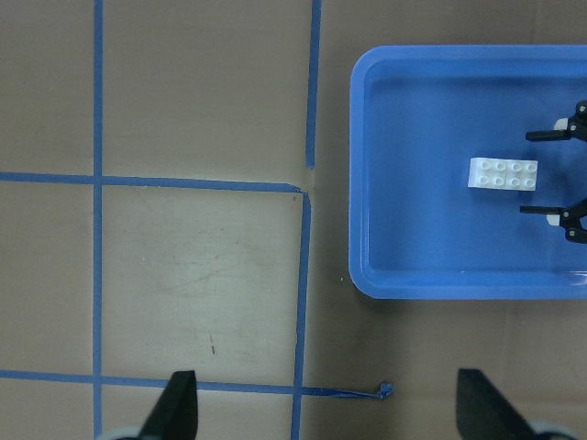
The straight-line distance between the gripper tips and the tray located at (414,267) is 349 mm.
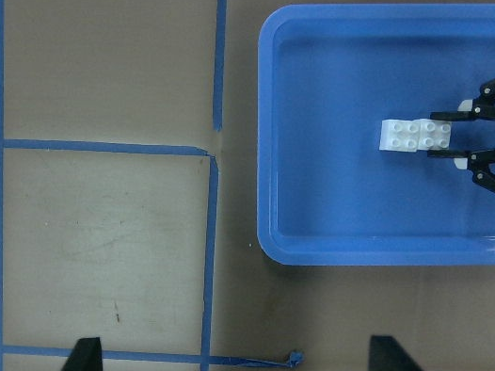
The straight-line distance between the gripper tips and the tray located at (333,201) is 350 mm.
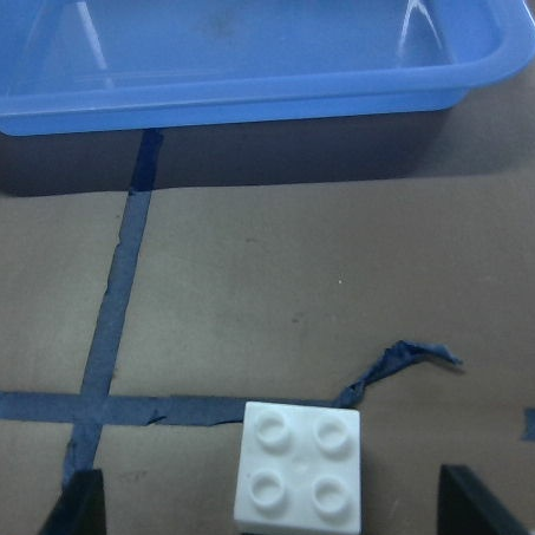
The straight-line distance between the gripper tips and the blue tray located at (202,58) is 213 mm.
